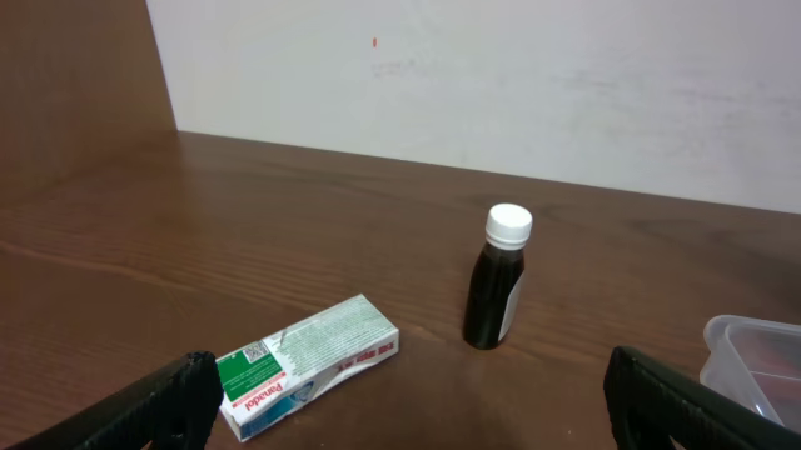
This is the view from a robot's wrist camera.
What are the coordinates, in cm, of the bottle in a camera-centered frame with axes x forward, y right, z down?
=> [28.6, 6.5, 3.8]
